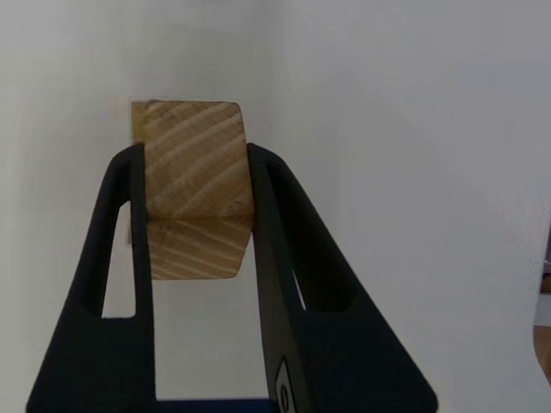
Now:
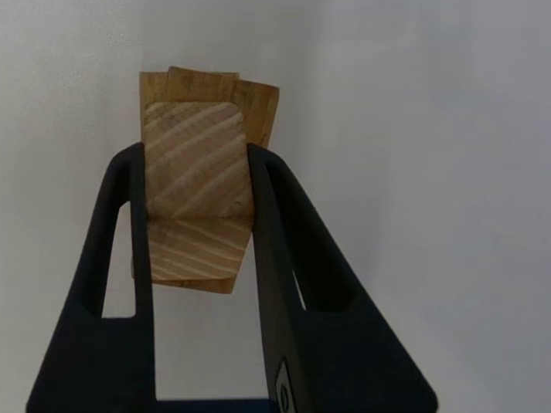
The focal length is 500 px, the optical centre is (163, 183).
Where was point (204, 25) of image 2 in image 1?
[170, 72]
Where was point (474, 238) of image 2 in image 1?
[377, 222]
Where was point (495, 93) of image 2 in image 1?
[384, 115]
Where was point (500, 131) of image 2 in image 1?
[390, 143]
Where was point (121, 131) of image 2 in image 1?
[112, 150]
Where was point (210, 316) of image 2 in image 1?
[183, 287]
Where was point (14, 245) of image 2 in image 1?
[34, 237]
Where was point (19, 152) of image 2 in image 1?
[38, 167]
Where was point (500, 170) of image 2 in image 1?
[393, 171]
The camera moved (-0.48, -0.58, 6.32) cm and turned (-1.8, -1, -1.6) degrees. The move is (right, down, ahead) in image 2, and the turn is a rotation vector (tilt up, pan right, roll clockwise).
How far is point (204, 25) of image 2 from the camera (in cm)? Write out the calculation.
Same point in image 1: (170, 72)
Lens distortion: small
Without the rotation = (170, 72) rotated by (1.8, 1, 1.6) degrees = (182, 56)
Disparity in y = 56 - 25 = 31 px
Pixels from centre = 56 - 183 = -127 px
Depth = (focal length * move down - pixels from centre * move ahead) / disparity = (500 * (-0.58) - (-127) * 6.32) / 31 = (-290 - (-802.64)) / 31 = 512.64 / 31 = 16.5 cm
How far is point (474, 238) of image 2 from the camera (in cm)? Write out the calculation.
Same point in image 1: (377, 222)
Lens distortion: small
Without the rotation = (377, 222) rotated by (1.8, 1, 1.6) degrees = (386, 213)
Disparity in x = 386 - 474 = -88 px
Pixels from centre = 386 - 163 = 223 px
Depth = (focal length * move right - pixels from centre * move ahead) / disparity = (500 * (-0.48) - 223 * 6.32) / (-88) = (-240 - 1409.36) / (-88) = -1649.36 / (-88) = 18.7 cm
